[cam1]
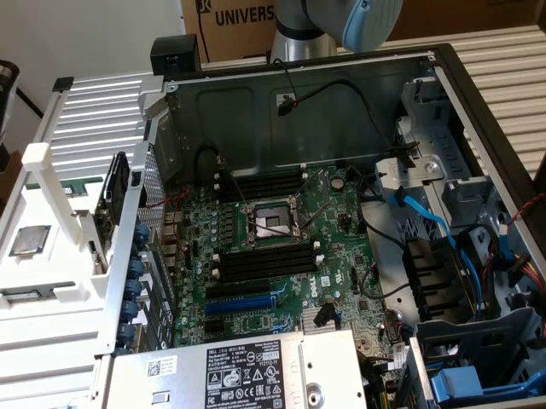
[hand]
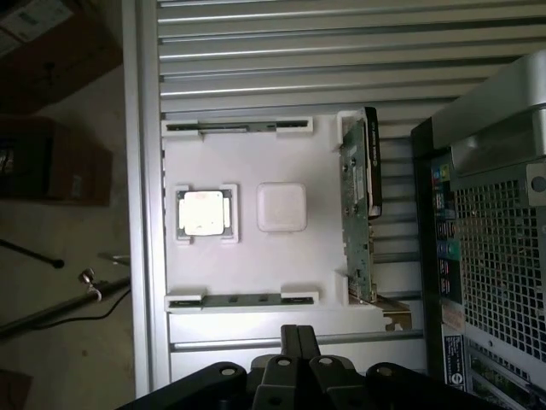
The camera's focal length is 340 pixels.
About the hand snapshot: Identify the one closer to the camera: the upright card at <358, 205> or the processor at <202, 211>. the upright card
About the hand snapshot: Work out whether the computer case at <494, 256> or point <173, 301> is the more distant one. point <173, 301>
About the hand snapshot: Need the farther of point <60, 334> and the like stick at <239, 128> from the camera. point <60, 334>
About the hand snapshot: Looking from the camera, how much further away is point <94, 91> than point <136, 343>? 36 in
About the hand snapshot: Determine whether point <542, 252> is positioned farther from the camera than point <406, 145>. no
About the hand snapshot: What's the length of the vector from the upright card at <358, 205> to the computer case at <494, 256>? 4 in
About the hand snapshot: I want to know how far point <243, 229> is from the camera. 13 in
